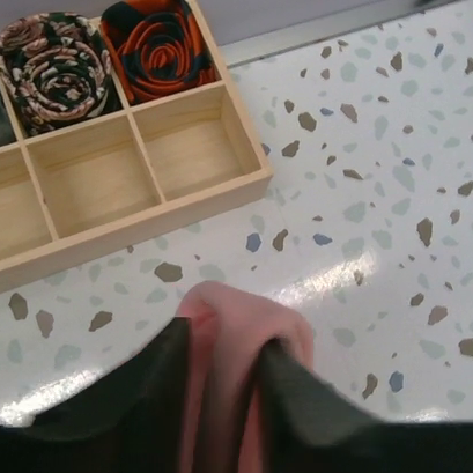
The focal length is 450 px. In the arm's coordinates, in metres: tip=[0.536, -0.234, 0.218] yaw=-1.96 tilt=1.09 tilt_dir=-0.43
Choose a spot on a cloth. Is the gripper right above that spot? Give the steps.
Cloth: pixel (153, 36)
Where the gripper would land: (221, 327)
Error right in the picture ≈ -0.047 m
Error up in the picture ≈ 0.228 m
Picture right, in the arm's axes = (cos(yaw), sin(yaw)) = (cos(-1.96), sin(-1.96)) = (-0.379, -0.925)
Picture up, in the arm's axes = (-sin(yaw), cos(yaw)) = (0.925, -0.379)
Move = error right × picture right + error up × picture up = -0.047 × (-0.379, -0.925) + 0.228 × (0.925, -0.379) = (0.229, -0.043) m
New position = tip + move = (0.536, -0.234) + (0.229, -0.043) = (0.765, -0.277) m
Distance to move = √(0.229² + (-0.043)²) = 0.233 m
Lined up (within 0.02 m)? 0.233 ≥ 0.02, so no
